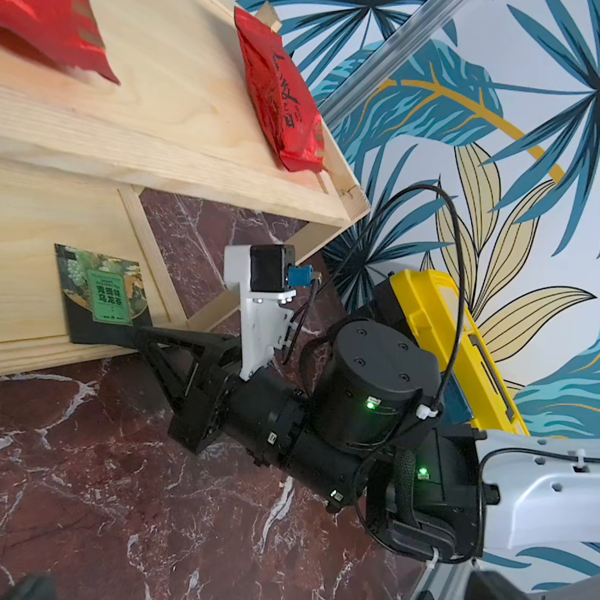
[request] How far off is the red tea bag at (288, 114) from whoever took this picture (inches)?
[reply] 10.5 in or so.
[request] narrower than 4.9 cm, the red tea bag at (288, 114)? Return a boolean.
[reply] true
